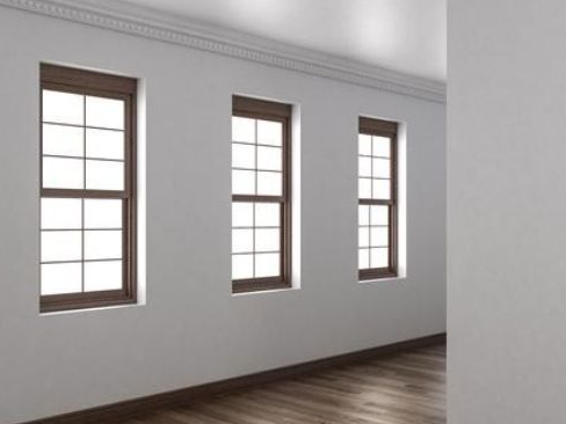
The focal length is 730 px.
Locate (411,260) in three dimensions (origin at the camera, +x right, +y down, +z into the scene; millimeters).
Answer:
(1377, 519, 7862)

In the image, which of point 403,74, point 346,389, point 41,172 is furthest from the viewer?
point 403,74

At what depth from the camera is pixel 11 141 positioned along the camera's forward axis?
4.63 metres

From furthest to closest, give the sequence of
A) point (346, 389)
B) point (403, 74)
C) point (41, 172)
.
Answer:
point (403, 74)
point (346, 389)
point (41, 172)

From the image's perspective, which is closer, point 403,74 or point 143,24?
point 143,24

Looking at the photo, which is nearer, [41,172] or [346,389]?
[41,172]

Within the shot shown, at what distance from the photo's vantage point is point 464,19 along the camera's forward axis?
13.2 ft

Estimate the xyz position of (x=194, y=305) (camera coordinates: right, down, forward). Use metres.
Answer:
(-0.70, 0.73, 5.71)

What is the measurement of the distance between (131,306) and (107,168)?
102 cm

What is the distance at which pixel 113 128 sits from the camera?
535 cm

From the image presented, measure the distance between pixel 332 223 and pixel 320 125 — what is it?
0.92 metres

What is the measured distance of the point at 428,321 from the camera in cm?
808

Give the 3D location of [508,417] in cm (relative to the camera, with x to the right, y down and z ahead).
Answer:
(117, 107, 379)

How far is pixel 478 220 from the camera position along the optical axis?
3.95 m

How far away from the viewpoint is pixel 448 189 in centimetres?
406

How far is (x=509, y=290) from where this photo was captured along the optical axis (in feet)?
12.5

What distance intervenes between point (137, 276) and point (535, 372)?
9.60ft

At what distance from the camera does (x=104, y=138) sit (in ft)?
17.4

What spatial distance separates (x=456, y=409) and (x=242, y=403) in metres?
2.10

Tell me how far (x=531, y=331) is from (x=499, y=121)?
1.11 m

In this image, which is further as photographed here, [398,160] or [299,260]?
[398,160]

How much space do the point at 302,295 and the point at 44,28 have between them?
3.18 meters

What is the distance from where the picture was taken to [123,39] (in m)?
5.23
